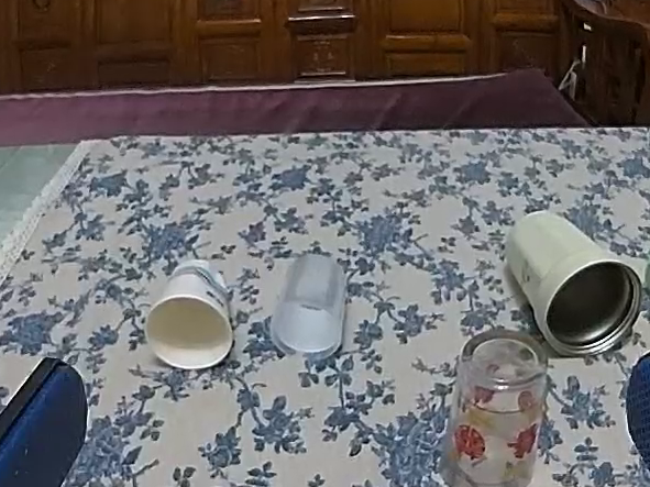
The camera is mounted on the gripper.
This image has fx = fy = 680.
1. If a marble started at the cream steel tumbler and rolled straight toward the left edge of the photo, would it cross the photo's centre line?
yes
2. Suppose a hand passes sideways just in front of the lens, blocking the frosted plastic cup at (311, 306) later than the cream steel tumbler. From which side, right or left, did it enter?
right
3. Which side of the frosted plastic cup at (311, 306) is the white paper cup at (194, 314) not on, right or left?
right
